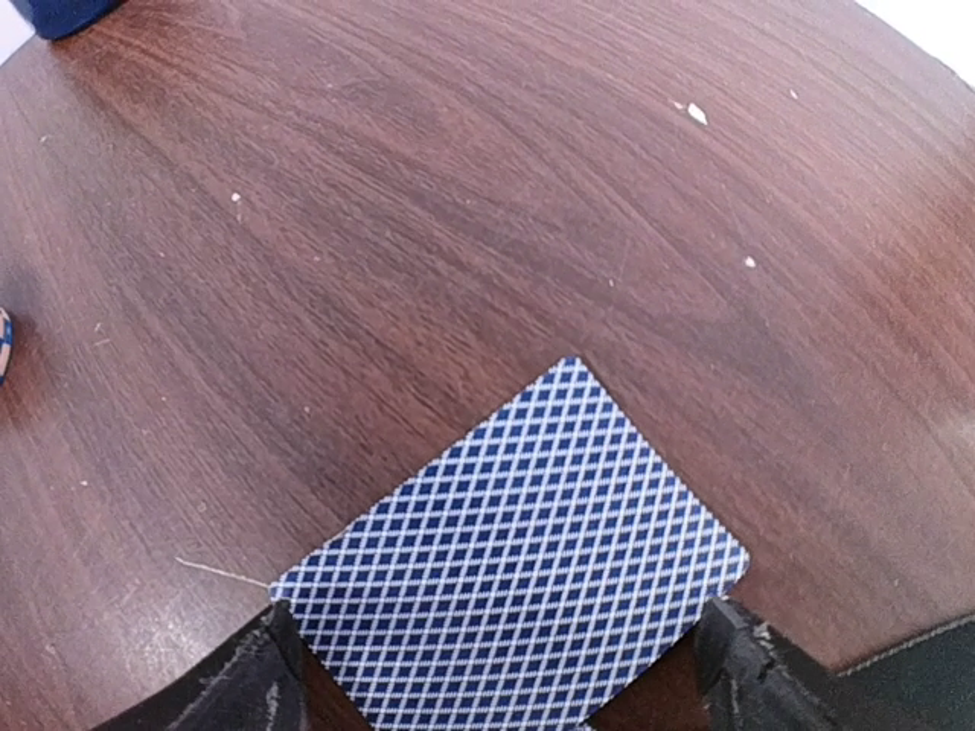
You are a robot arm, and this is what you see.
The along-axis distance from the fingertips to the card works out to 1.0 cm.
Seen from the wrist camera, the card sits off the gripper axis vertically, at 0.8 cm up.
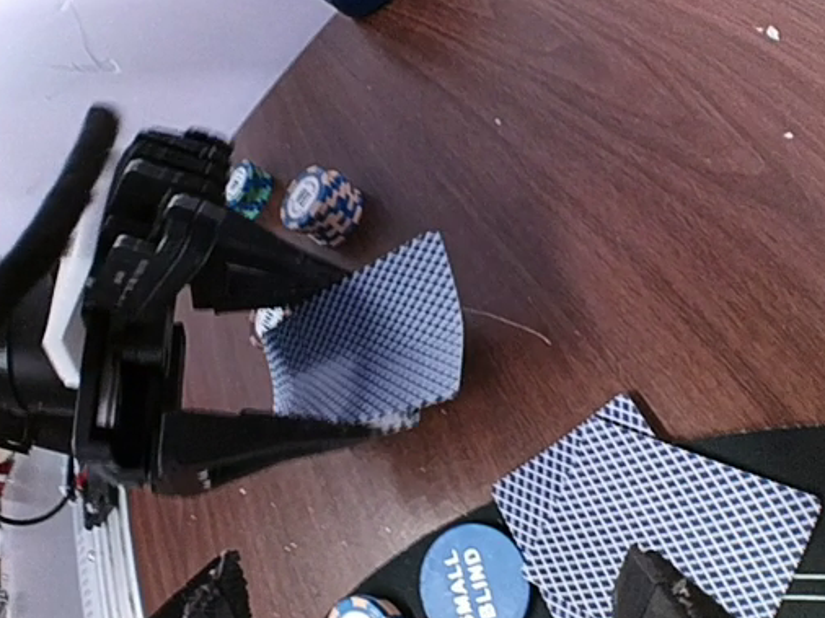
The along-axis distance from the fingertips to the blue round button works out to 6.2 cm.
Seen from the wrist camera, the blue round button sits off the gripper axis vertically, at 8.8 cm down.
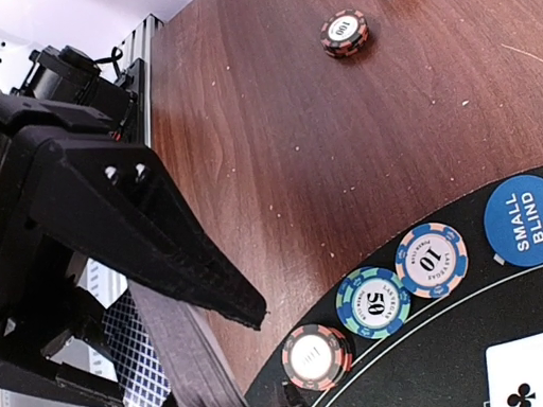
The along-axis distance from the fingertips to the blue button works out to 6.9 cm.
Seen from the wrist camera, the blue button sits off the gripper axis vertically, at 2.8 cm up.
